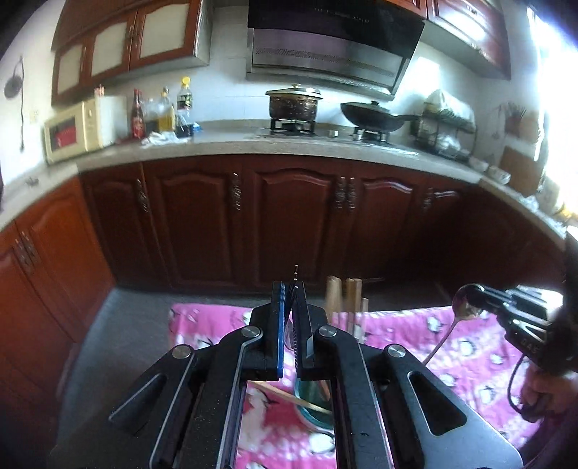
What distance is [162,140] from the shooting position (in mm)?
736

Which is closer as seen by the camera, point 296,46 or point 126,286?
point 296,46

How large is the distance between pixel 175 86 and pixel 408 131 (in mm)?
1521

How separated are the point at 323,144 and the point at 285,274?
2.029 ft

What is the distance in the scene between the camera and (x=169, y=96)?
1000mm

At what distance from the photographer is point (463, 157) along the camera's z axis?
3.574ft

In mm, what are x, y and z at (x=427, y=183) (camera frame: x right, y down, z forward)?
(636, -237, 838)

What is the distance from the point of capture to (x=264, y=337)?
79 millimetres

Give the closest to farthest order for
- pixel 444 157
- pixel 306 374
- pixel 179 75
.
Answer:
pixel 306 374 < pixel 179 75 < pixel 444 157

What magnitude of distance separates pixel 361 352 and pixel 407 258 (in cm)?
118.3

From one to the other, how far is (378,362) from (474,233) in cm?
127.7

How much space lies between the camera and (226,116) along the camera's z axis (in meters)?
1.127

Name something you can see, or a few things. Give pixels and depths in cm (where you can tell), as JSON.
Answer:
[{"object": "metal spoon", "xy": [464, 307]}, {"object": "dark wooden cabinets", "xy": [289, 220], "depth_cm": 89.4}]

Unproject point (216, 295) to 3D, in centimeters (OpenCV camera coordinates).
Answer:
(-36.7, 31.6, 111.1)

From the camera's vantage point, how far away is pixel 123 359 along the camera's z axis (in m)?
0.702

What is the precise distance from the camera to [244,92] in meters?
1.060

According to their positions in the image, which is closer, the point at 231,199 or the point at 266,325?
the point at 266,325

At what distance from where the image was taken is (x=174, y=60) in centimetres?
70.4
